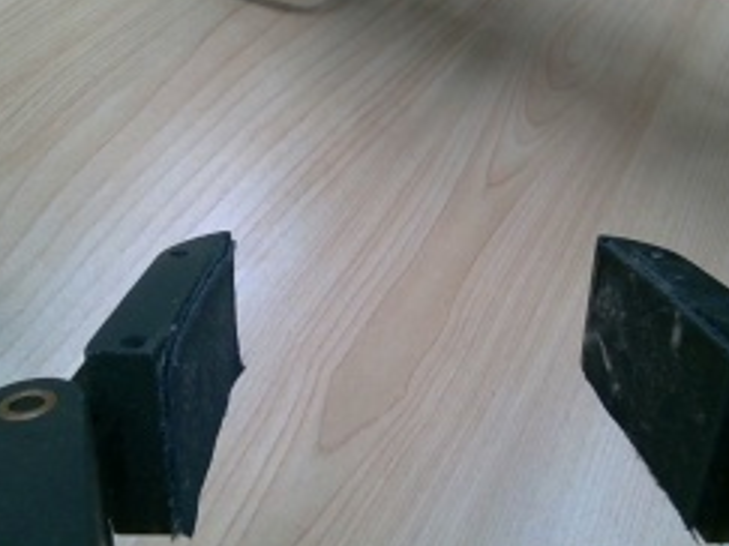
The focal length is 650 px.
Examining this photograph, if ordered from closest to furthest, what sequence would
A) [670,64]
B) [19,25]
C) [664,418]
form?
1. [664,418]
2. [19,25]
3. [670,64]

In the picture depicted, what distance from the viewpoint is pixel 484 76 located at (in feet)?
0.960

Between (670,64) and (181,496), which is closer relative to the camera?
(181,496)

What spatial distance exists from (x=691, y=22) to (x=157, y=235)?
1.047 feet

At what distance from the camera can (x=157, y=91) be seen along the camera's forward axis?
0.237 metres

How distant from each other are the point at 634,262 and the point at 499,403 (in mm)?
131

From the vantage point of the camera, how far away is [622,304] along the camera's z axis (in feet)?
0.314

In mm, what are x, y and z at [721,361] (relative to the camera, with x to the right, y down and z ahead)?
(39, 10, 73)

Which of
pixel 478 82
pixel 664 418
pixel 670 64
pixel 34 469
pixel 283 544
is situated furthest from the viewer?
pixel 670 64

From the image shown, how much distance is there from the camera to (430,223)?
0.244 metres

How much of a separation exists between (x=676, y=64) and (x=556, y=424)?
223mm

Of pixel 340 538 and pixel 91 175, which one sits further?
pixel 91 175

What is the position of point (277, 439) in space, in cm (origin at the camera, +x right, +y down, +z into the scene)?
(-2.6, 4.9, 19.0)

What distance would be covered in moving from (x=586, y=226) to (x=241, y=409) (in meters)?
0.159

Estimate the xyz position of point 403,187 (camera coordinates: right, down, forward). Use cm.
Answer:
(1.5, -3.2, 24.9)

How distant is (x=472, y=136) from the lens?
0.272 meters

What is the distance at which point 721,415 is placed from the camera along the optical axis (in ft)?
0.239

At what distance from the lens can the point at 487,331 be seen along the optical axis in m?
0.228

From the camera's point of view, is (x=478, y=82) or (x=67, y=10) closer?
(x=67, y=10)

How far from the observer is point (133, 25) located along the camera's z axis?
249mm

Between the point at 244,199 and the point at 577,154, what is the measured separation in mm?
150

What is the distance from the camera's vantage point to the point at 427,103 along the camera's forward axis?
274mm

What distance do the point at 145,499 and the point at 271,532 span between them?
4.39 inches
